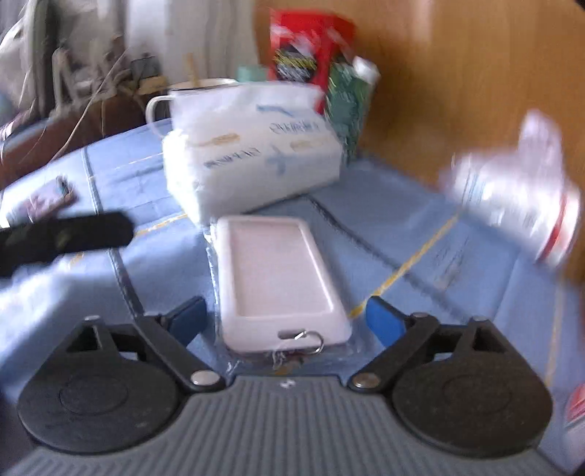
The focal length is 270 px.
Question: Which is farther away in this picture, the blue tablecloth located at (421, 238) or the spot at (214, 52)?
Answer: The spot at (214, 52).

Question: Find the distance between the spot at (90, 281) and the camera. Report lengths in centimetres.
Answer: 16.5 centimetres.

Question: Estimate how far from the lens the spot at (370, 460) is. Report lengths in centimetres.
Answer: 3.3 centimetres.

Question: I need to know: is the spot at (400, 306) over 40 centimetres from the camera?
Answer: Nope.

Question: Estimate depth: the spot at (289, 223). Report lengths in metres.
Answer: 0.205 metres.

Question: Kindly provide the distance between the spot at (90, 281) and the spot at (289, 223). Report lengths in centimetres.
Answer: 16.0 centimetres.

